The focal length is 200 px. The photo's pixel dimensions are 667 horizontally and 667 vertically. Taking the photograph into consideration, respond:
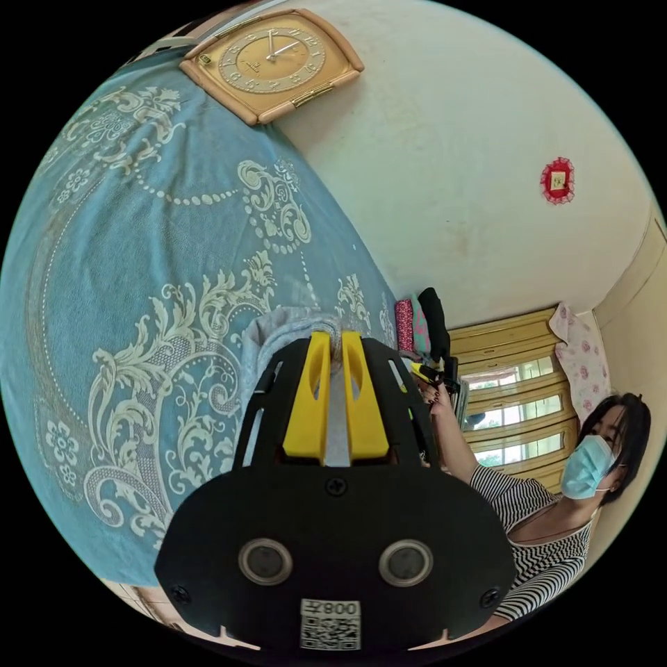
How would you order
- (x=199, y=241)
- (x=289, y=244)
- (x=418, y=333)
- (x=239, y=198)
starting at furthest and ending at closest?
(x=418, y=333) > (x=289, y=244) > (x=239, y=198) > (x=199, y=241)

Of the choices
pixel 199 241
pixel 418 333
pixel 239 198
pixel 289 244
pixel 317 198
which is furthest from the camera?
pixel 418 333

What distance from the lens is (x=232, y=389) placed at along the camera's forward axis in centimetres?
24.6

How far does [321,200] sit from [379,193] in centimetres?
27.8

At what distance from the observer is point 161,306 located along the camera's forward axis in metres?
0.17

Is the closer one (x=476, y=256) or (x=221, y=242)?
(x=221, y=242)

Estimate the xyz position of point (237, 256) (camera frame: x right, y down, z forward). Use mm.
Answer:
(-166, -140, 290)

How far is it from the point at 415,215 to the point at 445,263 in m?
0.45

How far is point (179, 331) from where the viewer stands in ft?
0.63

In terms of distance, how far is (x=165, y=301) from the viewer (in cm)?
17.9

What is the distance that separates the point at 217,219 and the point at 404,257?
104.2 centimetres

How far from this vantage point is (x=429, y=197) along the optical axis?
0.68 m

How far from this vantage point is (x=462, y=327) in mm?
1918

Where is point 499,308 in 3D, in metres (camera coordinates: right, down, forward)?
(1.657, -0.304, 1.531)

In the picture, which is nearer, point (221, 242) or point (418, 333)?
point (221, 242)

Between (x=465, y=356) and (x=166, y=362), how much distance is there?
2267 millimetres

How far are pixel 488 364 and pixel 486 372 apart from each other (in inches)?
3.25

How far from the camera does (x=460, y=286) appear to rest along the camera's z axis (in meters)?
1.29

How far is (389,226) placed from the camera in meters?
0.85

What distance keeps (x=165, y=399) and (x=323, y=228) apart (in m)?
0.62

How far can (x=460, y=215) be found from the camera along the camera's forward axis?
73.4 cm

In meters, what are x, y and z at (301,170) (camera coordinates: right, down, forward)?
(-0.115, -0.574, 0.514)

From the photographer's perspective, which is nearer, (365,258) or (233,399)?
(233,399)
